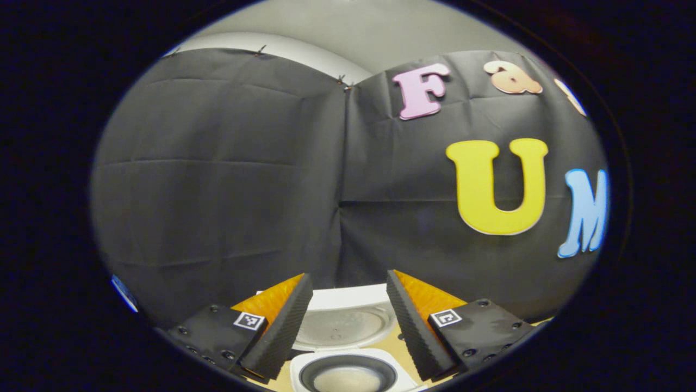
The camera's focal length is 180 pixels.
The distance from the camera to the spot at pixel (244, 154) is 56.0 cm.
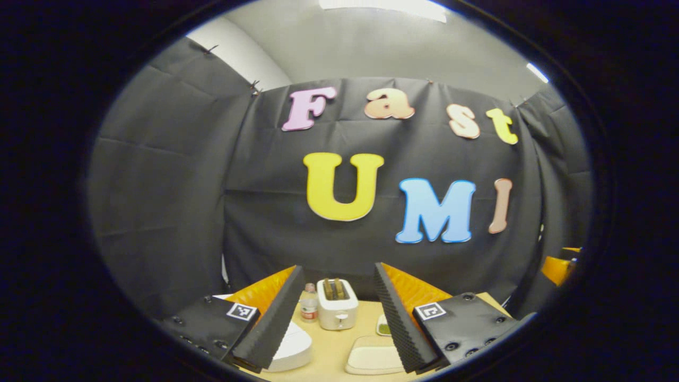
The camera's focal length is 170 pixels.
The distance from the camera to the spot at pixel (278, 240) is 65.3 cm.
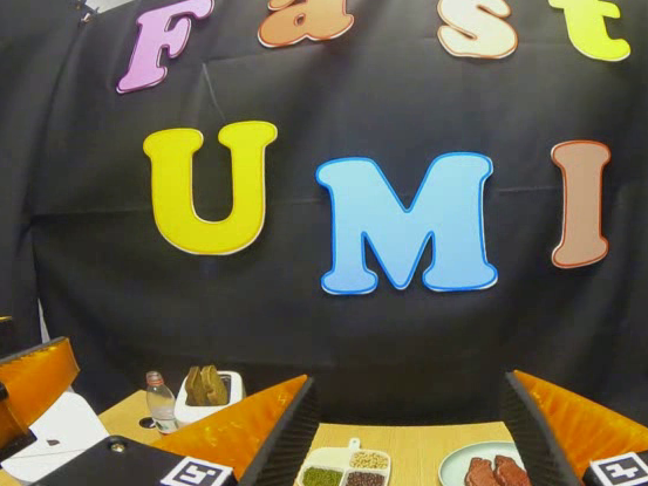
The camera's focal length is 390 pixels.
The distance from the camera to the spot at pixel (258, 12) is 75.6 cm.
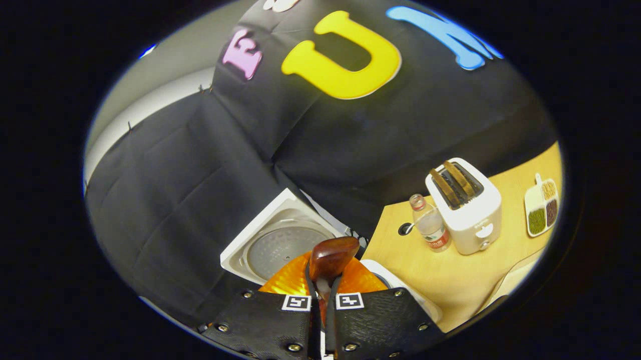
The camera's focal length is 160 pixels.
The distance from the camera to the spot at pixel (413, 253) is 36.6 cm.
